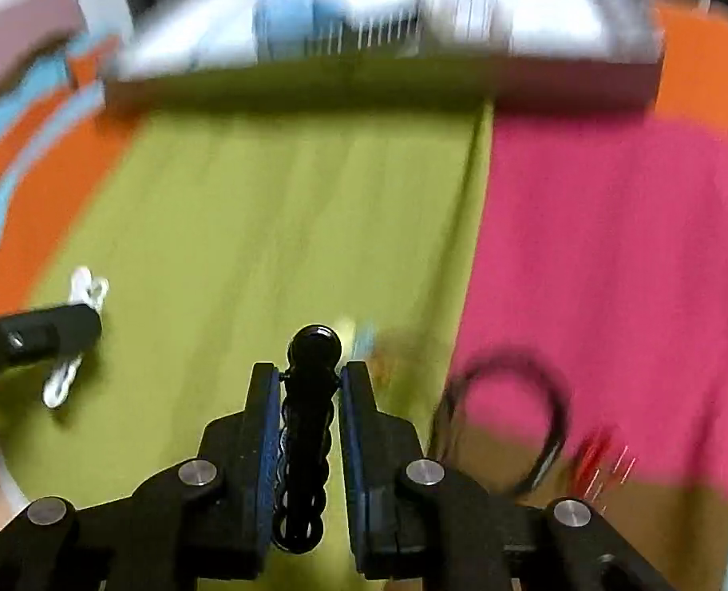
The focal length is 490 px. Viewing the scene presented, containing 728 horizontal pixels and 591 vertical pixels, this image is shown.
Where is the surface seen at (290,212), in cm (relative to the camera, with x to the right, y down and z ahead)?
(-3.4, -3.9, 22.9)

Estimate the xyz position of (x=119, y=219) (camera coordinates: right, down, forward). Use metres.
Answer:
(-0.127, -0.038, 0.232)

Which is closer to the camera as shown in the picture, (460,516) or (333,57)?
(460,516)

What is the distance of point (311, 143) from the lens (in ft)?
0.79

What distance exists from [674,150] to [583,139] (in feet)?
0.16

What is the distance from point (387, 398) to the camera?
0.18m

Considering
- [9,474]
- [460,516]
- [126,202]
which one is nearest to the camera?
[460,516]

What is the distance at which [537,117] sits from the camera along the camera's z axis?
217mm

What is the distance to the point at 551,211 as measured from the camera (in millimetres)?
199

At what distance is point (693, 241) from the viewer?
0.18 m

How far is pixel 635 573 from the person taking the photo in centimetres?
5.6

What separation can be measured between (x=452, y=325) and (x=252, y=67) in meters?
0.17

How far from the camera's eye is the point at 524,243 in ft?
0.64

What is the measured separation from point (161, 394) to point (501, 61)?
0.21m

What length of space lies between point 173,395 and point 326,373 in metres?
0.11

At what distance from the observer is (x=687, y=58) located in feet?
0.78

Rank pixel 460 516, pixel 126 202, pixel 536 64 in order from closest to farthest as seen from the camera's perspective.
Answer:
pixel 460 516, pixel 536 64, pixel 126 202

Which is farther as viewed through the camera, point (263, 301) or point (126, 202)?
point (126, 202)

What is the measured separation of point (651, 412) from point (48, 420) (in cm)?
25.0

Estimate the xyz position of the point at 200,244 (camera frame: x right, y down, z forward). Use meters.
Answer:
(-0.078, -0.024, 0.226)

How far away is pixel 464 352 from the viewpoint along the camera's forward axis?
0.18m

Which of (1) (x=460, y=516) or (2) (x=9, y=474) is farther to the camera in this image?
(2) (x=9, y=474)

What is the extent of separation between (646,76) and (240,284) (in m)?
0.22
